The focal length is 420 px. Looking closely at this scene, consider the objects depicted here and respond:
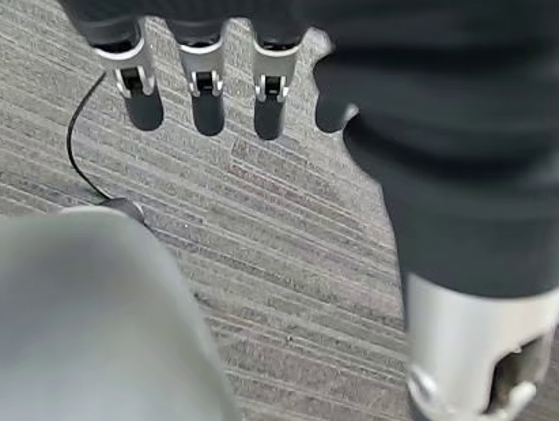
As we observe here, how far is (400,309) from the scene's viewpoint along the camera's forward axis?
784mm

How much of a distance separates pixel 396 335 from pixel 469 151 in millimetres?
795

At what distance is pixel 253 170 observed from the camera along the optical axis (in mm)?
663

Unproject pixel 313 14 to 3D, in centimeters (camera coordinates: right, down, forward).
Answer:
(0.5, -2.8, 6.2)

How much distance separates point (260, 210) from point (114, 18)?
58.5cm

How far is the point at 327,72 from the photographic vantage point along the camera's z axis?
6.5cm

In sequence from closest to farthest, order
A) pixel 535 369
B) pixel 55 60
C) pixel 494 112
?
pixel 494 112 → pixel 535 369 → pixel 55 60

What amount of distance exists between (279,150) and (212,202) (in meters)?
0.135

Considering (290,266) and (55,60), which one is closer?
(55,60)

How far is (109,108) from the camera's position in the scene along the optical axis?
0.579m

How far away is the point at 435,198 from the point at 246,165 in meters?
0.610

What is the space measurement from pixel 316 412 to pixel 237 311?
0.240 meters

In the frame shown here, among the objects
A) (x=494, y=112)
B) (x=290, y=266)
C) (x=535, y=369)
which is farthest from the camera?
(x=290, y=266)

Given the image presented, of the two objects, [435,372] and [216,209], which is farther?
[216,209]

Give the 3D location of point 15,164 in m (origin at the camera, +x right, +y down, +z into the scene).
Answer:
(-0.343, -0.060, 0.548)

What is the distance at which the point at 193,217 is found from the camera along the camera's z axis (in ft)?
2.082

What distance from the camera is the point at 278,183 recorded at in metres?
0.679

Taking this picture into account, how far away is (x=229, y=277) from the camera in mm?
663

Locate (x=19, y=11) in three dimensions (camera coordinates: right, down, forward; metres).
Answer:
(-0.332, -0.253, 0.537)

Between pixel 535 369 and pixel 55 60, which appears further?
pixel 55 60

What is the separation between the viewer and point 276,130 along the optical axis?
0.622 feet

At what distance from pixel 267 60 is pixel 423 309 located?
0.111m

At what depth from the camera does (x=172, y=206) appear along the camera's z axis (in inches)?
24.49
